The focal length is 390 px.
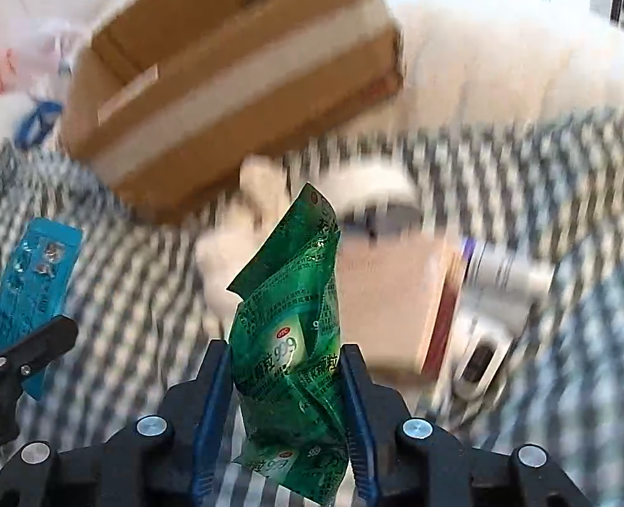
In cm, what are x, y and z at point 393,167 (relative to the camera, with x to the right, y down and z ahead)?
(5.2, -5.5, 24.4)

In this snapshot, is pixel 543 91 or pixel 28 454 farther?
pixel 543 91

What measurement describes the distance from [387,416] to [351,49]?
0.265 m

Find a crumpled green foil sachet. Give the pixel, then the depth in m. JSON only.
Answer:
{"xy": [291, 334], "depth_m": 0.106}

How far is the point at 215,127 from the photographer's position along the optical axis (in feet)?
0.904

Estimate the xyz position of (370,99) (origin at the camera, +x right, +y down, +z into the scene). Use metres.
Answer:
(0.054, -0.136, 0.328)

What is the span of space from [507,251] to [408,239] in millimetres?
106

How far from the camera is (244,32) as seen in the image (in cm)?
22.5

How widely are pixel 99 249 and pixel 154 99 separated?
145 mm

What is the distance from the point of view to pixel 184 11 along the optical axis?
0.373 metres

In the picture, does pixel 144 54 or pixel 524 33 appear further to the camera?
pixel 144 54

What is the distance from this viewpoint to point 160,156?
0.275 metres

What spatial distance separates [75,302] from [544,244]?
35.1 cm

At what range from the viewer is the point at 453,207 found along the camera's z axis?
0.900 ft

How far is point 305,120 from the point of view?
30.9 cm

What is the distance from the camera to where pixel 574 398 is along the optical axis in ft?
0.476

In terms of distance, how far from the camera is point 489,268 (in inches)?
9.09

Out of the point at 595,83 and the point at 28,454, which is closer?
the point at 28,454
